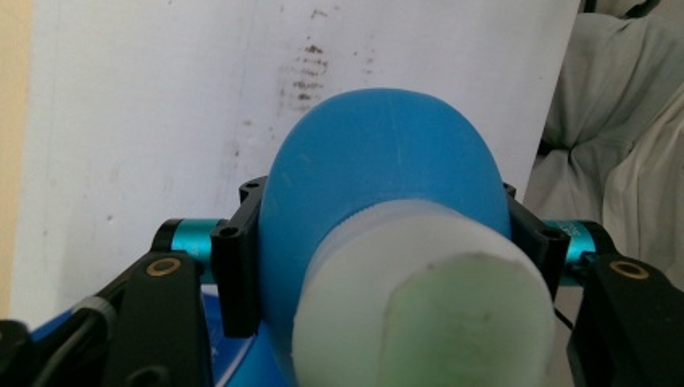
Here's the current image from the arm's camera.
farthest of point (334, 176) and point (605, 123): point (605, 123)
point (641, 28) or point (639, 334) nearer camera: point (639, 334)
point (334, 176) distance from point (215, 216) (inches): 11.9
